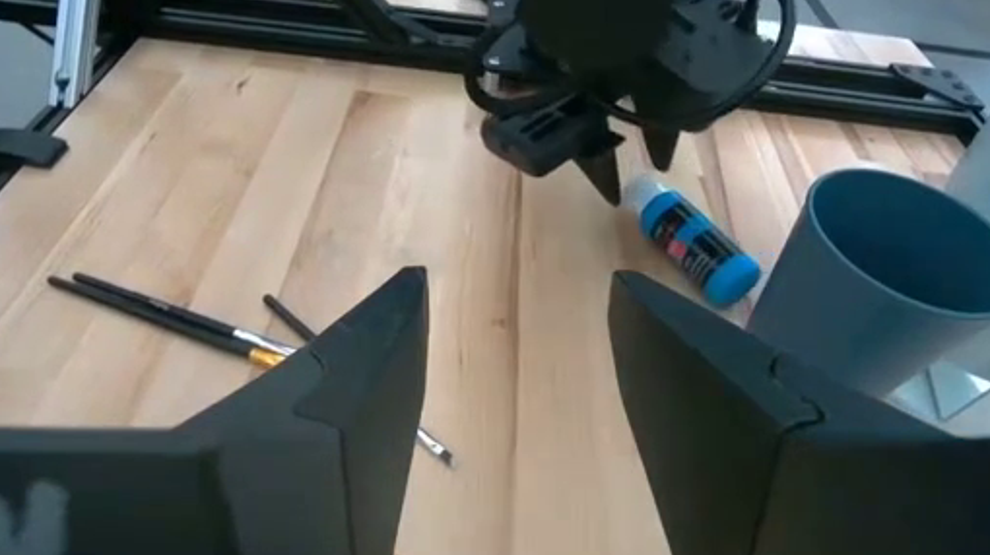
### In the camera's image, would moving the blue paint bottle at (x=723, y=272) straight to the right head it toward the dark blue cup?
Yes.

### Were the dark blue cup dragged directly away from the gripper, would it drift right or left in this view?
Right.

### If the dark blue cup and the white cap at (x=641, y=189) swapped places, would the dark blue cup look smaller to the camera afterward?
Yes.

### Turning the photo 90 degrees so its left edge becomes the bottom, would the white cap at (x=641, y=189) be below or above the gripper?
Above.

